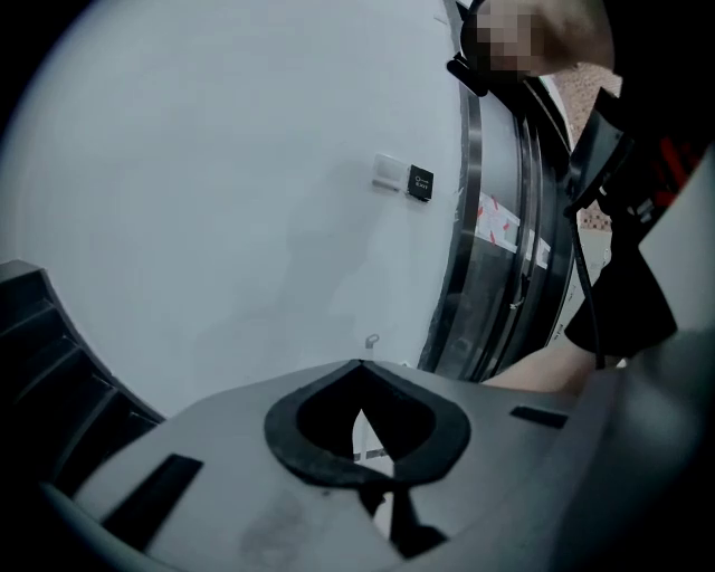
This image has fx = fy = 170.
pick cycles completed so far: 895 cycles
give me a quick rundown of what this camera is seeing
Wide fisheye view of a pale wall with a small light fitting and a dark square on it, next to a dark-framed door or window on the right. A grey gripper with a black ring-shaped part fills the bottom. Someone's arm and a pixelated patch show on the right side, and there are dark step-like shapes at the left edge.
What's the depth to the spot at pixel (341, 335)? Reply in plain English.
Looking through the camera, the spot at pixel (341, 335) is about 499 mm away.
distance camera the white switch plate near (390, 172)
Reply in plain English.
In camera coordinates, the white switch plate near (390, 172) has a depth of 436 mm.
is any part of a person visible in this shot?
yes, on the right side
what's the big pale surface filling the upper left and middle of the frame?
a plain white wall
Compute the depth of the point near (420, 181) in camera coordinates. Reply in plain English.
The z-distance from the camera to the point near (420, 181) is 464 mm.
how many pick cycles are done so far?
895 cycles
